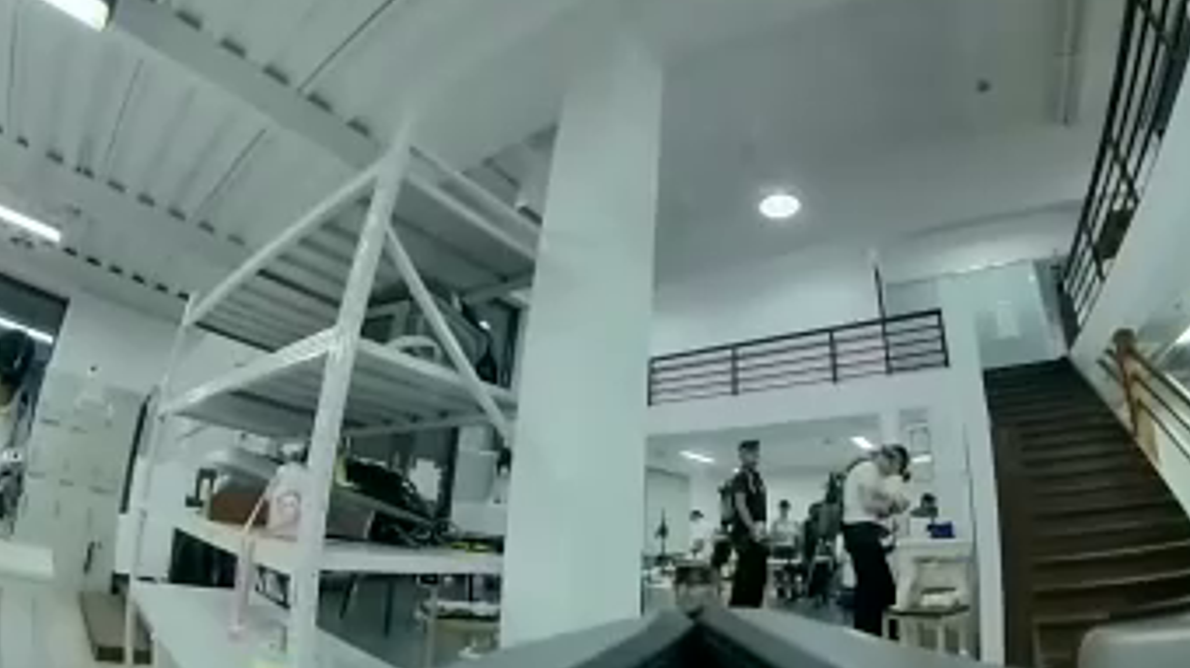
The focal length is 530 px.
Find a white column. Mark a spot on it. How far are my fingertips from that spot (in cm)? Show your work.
Where the fingertips would meet: pixel (713, 601), depth ~ 11.0 cm
White column: pixel (579, 438), depth ~ 111.0 cm
Forward = object depth - fingertip depth = 111.0 - 11.0 = 100.0 cm
Right of the fingertips ~ -21.8 cm
Down from the fingertips ~ 11.7 cm
Distance = sqrt(forward**2 + right**2 + down**2) = sqrt(100.0**2 + (-21.8)**2 + 11.7**2) = 103.0 cm
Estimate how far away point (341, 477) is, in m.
1.243
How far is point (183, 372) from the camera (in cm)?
390.3
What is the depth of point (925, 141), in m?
5.897
